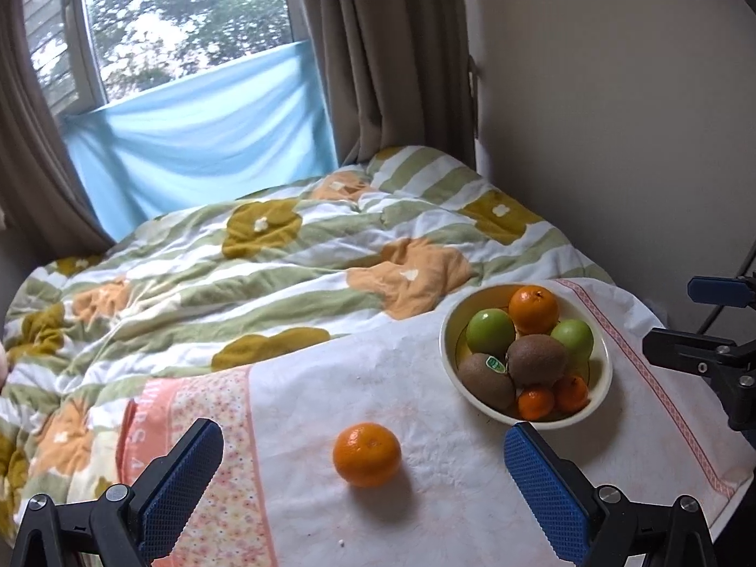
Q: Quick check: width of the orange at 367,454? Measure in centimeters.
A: 5.6 cm.
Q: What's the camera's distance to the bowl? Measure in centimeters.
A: 38.4 cm.
